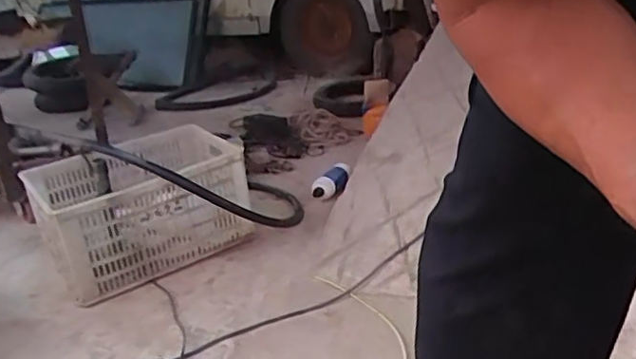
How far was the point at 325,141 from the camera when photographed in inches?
86.50

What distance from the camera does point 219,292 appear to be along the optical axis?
1.361 m

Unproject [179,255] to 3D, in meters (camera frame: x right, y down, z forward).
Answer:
(-0.306, 0.169, 1.408)

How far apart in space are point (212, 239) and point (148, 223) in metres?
0.157

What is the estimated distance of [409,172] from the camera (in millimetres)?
1642

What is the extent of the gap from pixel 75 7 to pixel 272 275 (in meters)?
0.955

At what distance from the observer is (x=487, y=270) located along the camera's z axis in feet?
1.680

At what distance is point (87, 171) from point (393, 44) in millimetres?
1644

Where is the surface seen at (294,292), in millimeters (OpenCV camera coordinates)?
(-48, 233, 1315)

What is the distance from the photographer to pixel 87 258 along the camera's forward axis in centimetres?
131.9

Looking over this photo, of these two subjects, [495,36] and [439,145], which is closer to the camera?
[495,36]

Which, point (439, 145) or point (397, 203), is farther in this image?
point (439, 145)

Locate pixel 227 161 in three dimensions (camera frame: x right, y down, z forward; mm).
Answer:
(-205, -40, 1441)

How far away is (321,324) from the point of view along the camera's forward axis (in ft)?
4.015

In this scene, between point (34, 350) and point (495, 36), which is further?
point (34, 350)

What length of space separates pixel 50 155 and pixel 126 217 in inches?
27.68

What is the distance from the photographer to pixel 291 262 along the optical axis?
1.427m

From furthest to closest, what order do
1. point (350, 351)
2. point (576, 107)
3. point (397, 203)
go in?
point (397, 203), point (350, 351), point (576, 107)

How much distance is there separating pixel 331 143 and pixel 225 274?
0.894 metres

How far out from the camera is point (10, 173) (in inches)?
65.60

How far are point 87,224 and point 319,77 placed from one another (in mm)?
1652

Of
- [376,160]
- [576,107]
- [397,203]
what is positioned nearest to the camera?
[576,107]

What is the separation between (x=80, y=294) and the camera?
52.18 inches
